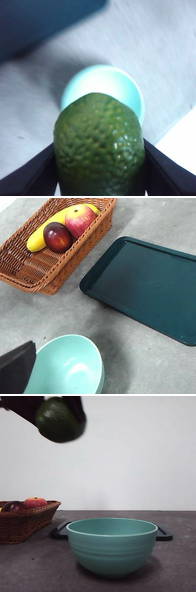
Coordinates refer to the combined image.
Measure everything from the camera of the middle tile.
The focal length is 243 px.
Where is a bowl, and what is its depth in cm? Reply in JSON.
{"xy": [64, 376], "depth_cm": 38.5}
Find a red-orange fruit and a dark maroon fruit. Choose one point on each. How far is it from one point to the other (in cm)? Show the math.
Red-orange fruit: at (79, 219), depth ≈ 51.6 cm
Dark maroon fruit: at (57, 237), depth ≈ 52.2 cm
Difference across the image ≈ 6.1 cm
Depth difference = 52.2 - 51.6 = 0.6 cm
Straight-line distance = √(difference across the image² + depth difference²) = √(6.1² + 0.6²) = 6.1 cm
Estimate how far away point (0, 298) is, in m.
0.544
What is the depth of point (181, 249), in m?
0.484
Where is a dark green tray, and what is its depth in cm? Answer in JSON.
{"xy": [161, 287], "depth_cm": 43.9}
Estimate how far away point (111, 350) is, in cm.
39.8
